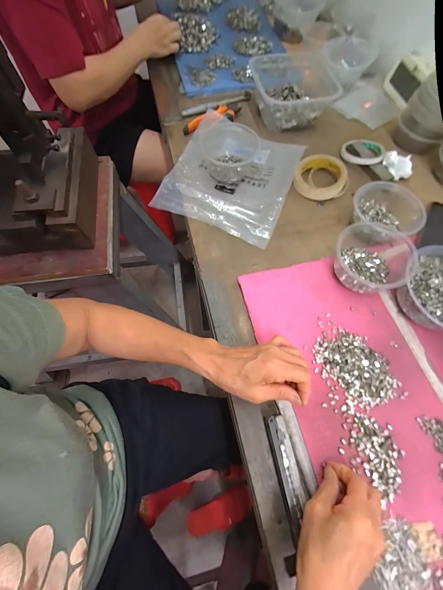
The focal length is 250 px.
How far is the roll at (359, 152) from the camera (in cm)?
54.4
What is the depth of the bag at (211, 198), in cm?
50.3
